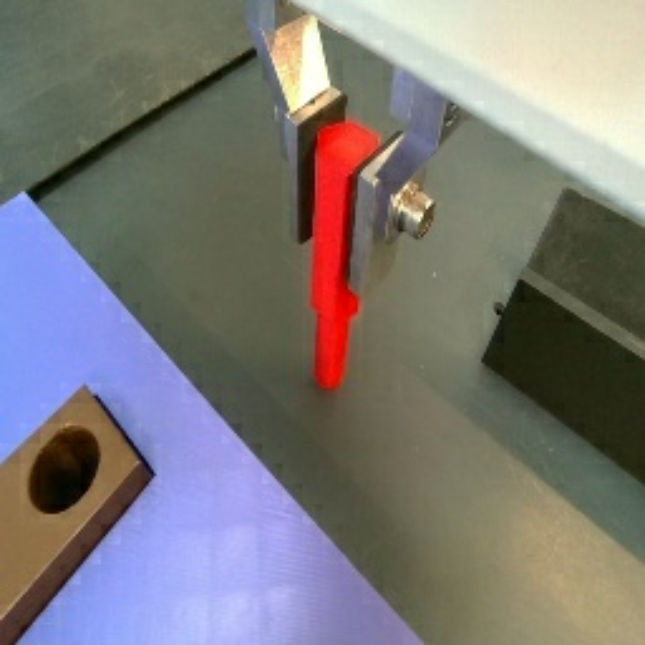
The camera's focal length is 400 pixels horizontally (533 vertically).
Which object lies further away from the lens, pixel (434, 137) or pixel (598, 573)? pixel (598, 573)
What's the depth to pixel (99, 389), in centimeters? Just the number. 13.4
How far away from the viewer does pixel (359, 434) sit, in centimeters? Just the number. 18.6
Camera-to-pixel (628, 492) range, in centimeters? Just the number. 17.4
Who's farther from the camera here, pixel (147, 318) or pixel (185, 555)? pixel (147, 318)
